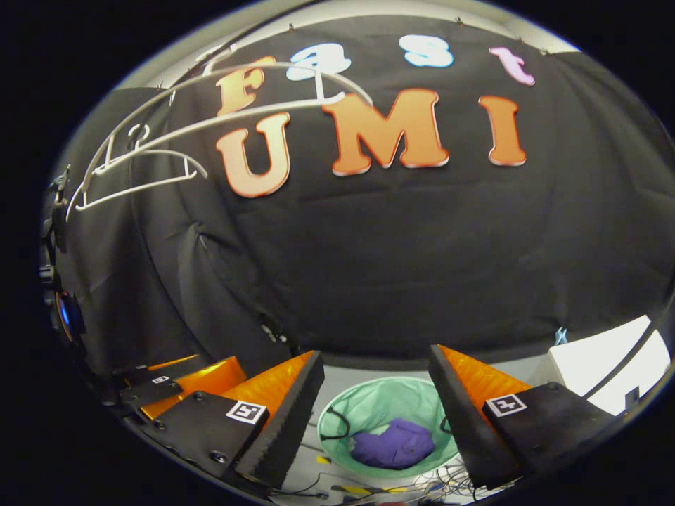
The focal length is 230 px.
Q1. What's the 3D distance the surface at (548, 202) to the surface at (479, 132) (inches)? No need to be exact.
A1. Roughly 16 inches in a straight line.

Q2. What's the 3D distance the surface at (189, 243) to the surface at (240, 181) (inches)? No need to be exact.
A2. Roughly 15 inches in a straight line.

Q3. What's the 3D distance the surface at (366, 293) to the surface at (385, 320) (inches)? No need to be exact.
A3. Roughly 7 inches in a straight line.

